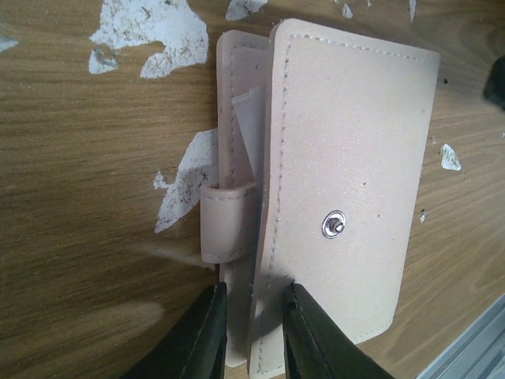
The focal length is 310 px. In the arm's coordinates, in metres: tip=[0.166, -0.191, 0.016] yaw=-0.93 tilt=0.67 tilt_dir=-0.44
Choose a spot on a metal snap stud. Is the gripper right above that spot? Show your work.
Metal snap stud: pixel (334, 224)
Where the gripper would land: (253, 303)
Offset right in the picture ≈ 0.022 m
Offset up in the picture ≈ 0.025 m
Picture right, in the arm's axes = (cos(yaw), sin(yaw)) = (cos(-0.93), sin(-0.93)) = (0.598, -0.802)
Picture up, in the arm's axes = (-sin(yaw), cos(yaw)) = (0.802, 0.598)
Move = offset right * picture right + offset up * picture up = 0.022 * (0.598, -0.802) + 0.025 * (0.802, 0.598) = (0.033, -0.003) m
Target = tip + move = (0.166, -0.191) + (0.033, -0.003) = (0.199, -0.194) m
Distance to move = sqrt(0.033^2 + (-0.003)^2) = 0.033 m
Lined up (within 0.02 m)? 0.033 >= 0.02, so no
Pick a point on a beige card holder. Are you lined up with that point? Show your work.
Beige card holder: pixel (348, 96)
Where the gripper would land: (253, 303)
Offset right in the picture ≈ 0.022 m
Offset up in the picture ≈ 0.062 m
Picture right, in the arm's axes = (cos(yaw), sin(yaw)) = (cos(-0.93), sin(-0.93)) = (0.598, -0.802)
Picture up, in the arm's axes = (-sin(yaw), cos(yaw)) = (0.802, 0.598)
Move = offset right * picture right + offset up * picture up = 0.022 * (0.598, -0.802) + 0.062 * (0.802, 0.598) = (0.063, 0.019) m
Target = tip + move = (0.166, -0.191) + (0.063, 0.019) = (0.229, -0.172) m
Distance to move = sqrt(0.063^2 + 0.019^2) = 0.066 m
Lined up (within 0.02 m)? 0.066 >= 0.02, so no
